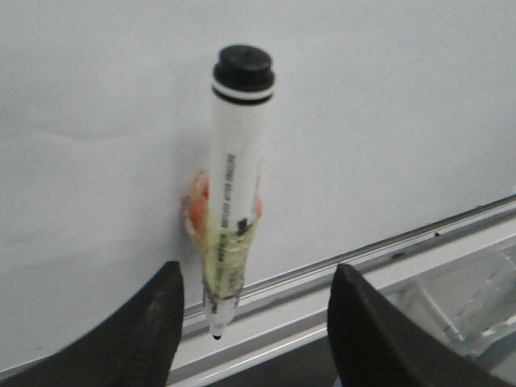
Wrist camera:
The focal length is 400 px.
Prompt: If air were blown at the blank whiteboard near 391,137 from the outside inward toward the photo's middle, which way would the blank whiteboard near 391,137 be pushed, left or right?
Response: Left

Prompt: Would cropping away the left half of the photo leave the part of the blank whiteboard near 391,137 in it?
Response: Yes

